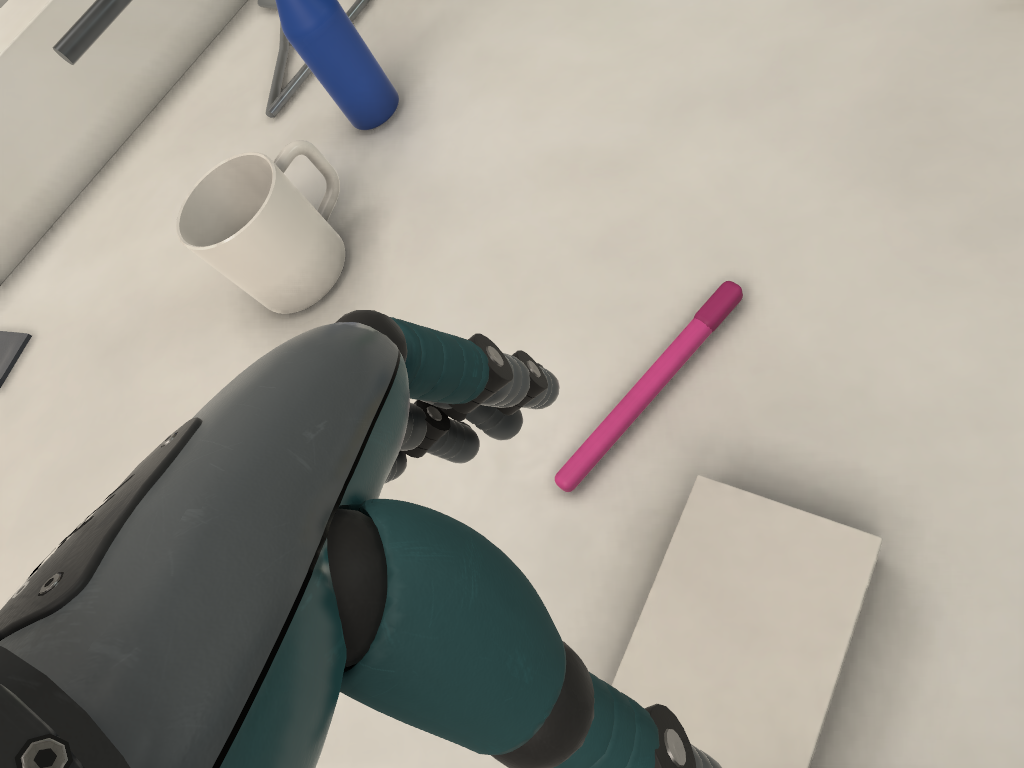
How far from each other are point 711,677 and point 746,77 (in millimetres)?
409

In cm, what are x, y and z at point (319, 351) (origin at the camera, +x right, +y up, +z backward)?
(-3.4, 0.6, -12.2)

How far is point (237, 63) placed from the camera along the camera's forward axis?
799mm

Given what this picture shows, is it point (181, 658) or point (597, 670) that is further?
point (597, 670)

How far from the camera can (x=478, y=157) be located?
0.57 m

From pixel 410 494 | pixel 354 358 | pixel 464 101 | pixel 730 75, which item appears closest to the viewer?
pixel 354 358

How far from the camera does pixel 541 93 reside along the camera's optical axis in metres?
0.58

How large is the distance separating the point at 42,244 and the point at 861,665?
0.88m

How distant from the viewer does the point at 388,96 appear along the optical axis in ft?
2.06

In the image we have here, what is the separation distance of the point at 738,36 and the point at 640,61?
7.4 centimetres

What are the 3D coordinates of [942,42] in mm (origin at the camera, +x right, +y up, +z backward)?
(280, 222, -453)

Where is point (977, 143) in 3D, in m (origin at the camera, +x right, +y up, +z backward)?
(0.276, 0.142, -0.413)

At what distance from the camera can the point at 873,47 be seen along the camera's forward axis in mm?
472

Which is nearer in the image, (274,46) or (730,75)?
(730,75)

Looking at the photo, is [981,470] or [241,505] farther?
[981,470]

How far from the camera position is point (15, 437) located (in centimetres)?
64.4

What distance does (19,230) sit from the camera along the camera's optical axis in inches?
30.35

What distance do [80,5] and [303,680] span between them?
2.930 ft

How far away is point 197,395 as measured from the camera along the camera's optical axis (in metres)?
0.57

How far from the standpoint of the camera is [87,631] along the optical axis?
0.07 meters

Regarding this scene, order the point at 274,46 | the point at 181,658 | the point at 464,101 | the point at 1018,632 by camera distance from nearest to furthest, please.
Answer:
the point at 181,658 → the point at 1018,632 → the point at 464,101 → the point at 274,46

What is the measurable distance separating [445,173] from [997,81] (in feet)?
1.26
